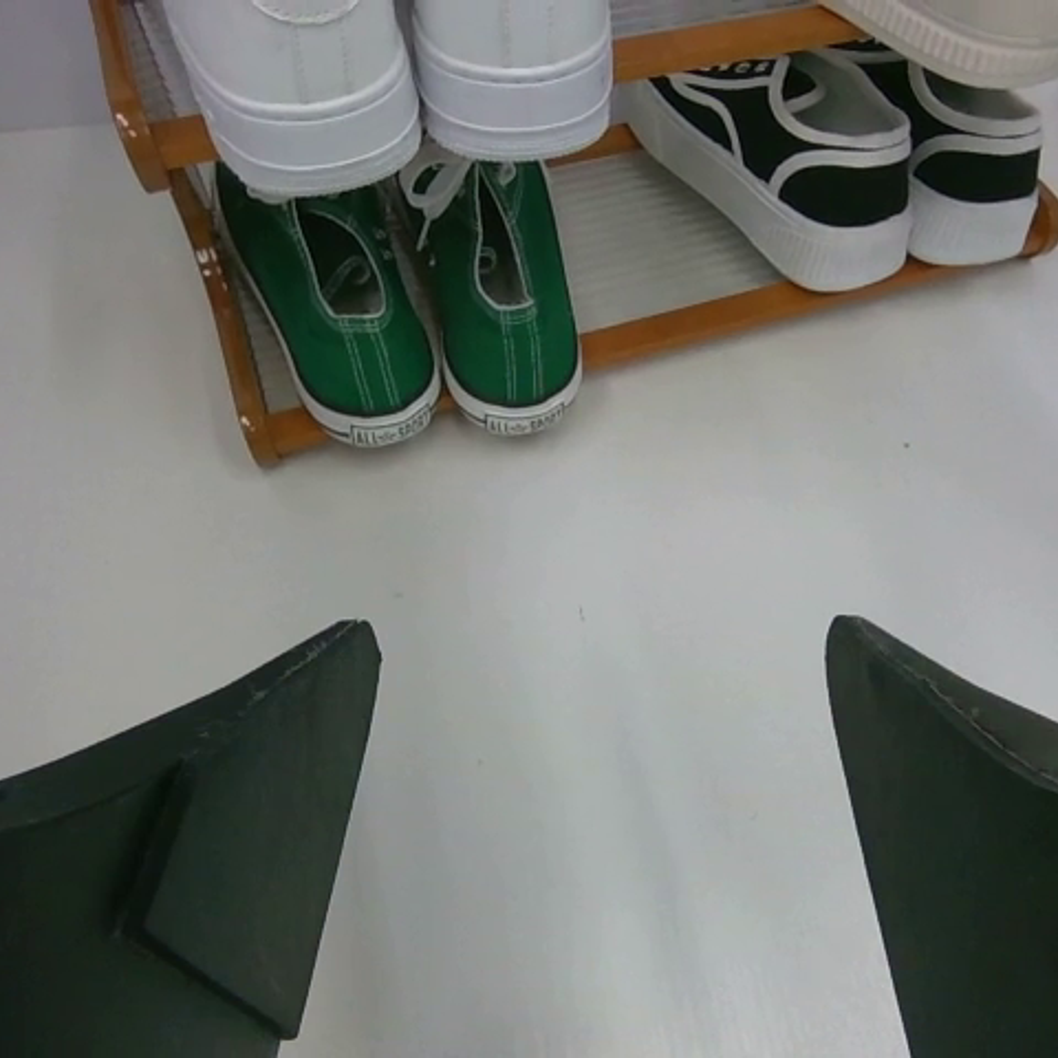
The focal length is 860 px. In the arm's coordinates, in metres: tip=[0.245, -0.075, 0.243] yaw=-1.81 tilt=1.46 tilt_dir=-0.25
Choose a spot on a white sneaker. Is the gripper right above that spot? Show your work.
White sneaker: pixel (305, 89)
Spot straight below the gripper: (577, 898)
Gap right in the image ≈ -0.094 m
Gap up in the image ≈ 0.205 m
Image right, in the arm's axes = (cos(yaw), sin(yaw)) = (cos(-1.81), sin(-1.81)) = (-0.237, -0.972)
Image up, in the arm's axes = (-sin(yaw), cos(yaw)) = (0.972, -0.237)
Move = gap right * image right + gap up * image up = -0.094 * (-0.237, -0.972) + 0.205 * (0.972, -0.237) = (0.222, 0.043) m
New position = tip + move = (0.245, -0.075) + (0.222, 0.043) = (0.467, -0.032) m
Length of the move = sqrt(0.222^2 + 0.043^2) = 0.226 m
Lined up (within 0.02 m)? 0.226 >= 0.02, so no
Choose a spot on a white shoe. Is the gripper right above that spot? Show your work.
White shoe: pixel (975, 42)
Spot straight below the gripper: (577, 898)
Gap right in the image ≈ 0.159 m
Gap up in the image ≈ 0.301 m
Image right, in the arm's axes = (cos(yaw), sin(yaw)) = (cos(-1.81), sin(-1.81)) = (-0.237, -0.972)
Image up, in the arm's axes = (-sin(yaw), cos(yaw)) = (0.972, -0.237)
Move = gap right * image right + gap up * image up = 0.159 * (-0.237, -0.972) + 0.301 * (0.972, -0.237) = (0.255, -0.226) m
New position = tip + move = (0.245, -0.075) + (0.255, -0.226) = (0.500, -0.301) m
Length of the move = sqrt(0.255^2 + (-0.226)^2) = 0.341 m
Lined up (within 0.02 m)? 0.341 >= 0.02, so no
